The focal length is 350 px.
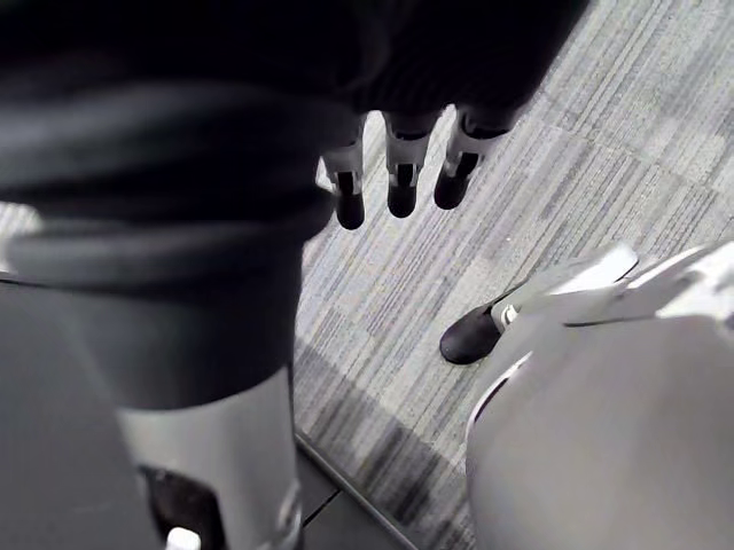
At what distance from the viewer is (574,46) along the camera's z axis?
1.870 feet

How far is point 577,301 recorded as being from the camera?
0.611ft

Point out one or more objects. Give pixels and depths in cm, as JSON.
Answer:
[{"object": "grey striped floor", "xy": [574, 172], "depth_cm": 55.5}]

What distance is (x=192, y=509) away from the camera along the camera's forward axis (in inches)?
2.85

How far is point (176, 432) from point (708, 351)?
12.8 cm

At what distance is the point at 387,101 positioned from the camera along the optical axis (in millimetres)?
75

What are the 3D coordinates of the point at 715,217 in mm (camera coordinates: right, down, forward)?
(513, -103, 486)

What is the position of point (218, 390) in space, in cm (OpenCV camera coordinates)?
(-2.7, 1.9, 6.6)

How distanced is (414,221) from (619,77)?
39.1 centimetres

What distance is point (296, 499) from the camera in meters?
0.091

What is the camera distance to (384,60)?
0.197 ft

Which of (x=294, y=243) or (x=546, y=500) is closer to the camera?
(x=294, y=243)

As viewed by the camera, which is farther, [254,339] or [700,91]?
[700,91]

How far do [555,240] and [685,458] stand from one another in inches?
21.59

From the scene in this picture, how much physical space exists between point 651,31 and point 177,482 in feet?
2.687

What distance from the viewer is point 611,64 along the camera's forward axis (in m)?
0.549

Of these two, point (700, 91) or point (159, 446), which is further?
point (700, 91)

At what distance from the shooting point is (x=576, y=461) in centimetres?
9.6
